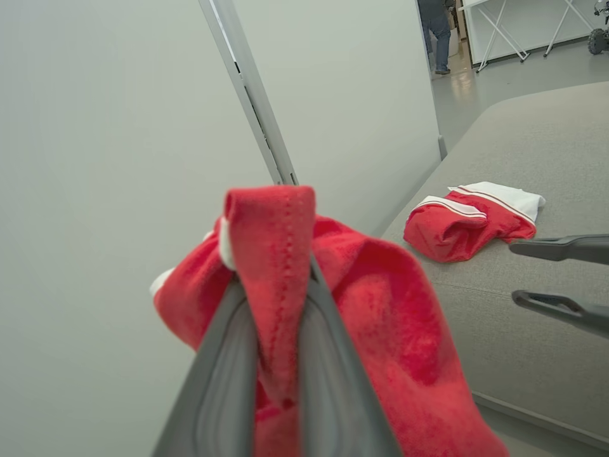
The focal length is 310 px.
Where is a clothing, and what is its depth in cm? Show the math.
Location: (486, 211)
Edge pixels: (407, 241), (540, 195)
Span in pixels = √((540 - 407)² + (241 - 195)²) = 141 px
Physical span ≈ 23.4 cm
Distance from the camera = focal length × physical span / span in pixels = 310 × 23.4 / 141 = 51.4 cm
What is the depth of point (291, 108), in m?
0.82
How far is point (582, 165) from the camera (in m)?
0.59
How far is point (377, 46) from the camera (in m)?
1.07
